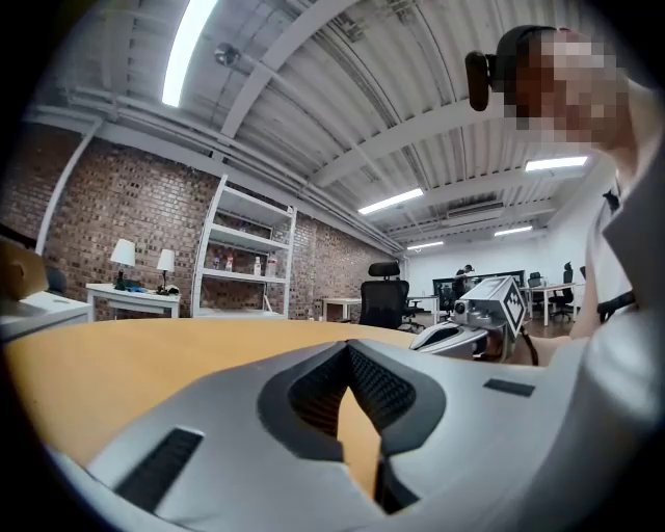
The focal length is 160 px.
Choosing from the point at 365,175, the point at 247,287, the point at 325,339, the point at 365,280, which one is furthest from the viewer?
the point at 365,280

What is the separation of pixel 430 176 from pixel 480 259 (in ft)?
11.657

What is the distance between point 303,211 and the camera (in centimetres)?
285.4

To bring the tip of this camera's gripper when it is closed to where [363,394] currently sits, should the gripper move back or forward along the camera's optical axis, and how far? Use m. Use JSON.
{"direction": "back", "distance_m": 0.029}

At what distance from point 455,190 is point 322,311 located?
351.4 centimetres

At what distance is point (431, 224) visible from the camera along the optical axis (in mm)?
4133

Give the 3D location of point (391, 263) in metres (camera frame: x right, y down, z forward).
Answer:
(0.469, 0.027, 1.533)

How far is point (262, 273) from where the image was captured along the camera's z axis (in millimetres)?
2071

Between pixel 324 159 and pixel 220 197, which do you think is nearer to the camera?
pixel 220 197

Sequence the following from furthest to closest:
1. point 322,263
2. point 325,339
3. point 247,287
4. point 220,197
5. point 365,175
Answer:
point 322,263 > point 365,175 > point 247,287 > point 220,197 > point 325,339

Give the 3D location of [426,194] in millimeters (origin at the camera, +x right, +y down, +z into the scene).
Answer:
(1649, -1328, 2811)

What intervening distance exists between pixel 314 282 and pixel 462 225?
447.5 centimetres

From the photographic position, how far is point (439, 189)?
2.647m

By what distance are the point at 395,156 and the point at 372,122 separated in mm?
707

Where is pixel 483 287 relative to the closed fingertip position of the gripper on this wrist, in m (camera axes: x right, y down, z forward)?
(0.218, -0.010, 0.093)

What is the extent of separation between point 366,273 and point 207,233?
3.800 meters

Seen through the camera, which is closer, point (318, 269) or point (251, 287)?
point (251, 287)

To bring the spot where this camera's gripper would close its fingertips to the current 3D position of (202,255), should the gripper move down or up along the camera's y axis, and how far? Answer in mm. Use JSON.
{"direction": "up", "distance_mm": 102}

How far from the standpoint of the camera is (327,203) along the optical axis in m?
2.863

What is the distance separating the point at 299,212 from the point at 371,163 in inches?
62.36

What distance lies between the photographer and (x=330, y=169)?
221.8cm

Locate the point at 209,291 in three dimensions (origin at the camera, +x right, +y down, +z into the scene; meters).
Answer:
(-1.612, 0.369, 1.514)

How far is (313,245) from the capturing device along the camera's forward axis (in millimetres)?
2995

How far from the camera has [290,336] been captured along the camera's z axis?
1.515ft

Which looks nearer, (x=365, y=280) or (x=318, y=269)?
(x=318, y=269)

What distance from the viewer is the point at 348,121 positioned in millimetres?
1567

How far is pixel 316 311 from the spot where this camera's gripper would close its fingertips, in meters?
2.996
